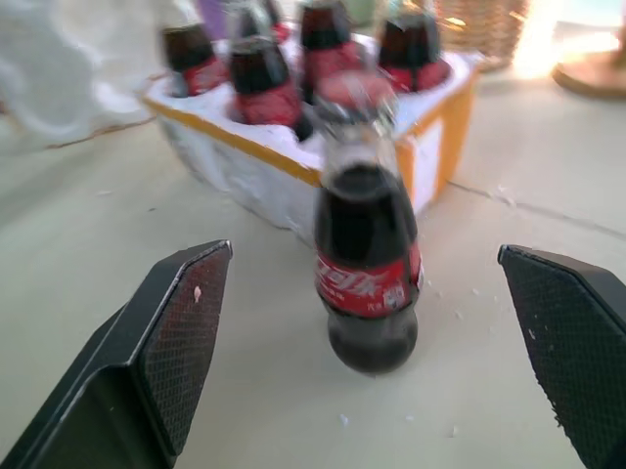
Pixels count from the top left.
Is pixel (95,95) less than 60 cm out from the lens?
yes
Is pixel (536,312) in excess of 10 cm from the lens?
no
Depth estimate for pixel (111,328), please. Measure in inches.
The camera is 2.4 in from pixel (111,328).
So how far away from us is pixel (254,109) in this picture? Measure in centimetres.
Its depth is about 26.3 cm.
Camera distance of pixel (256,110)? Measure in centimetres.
About 26.4 cm from the camera.
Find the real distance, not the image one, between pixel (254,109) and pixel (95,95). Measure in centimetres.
Roughly 31.5 cm.
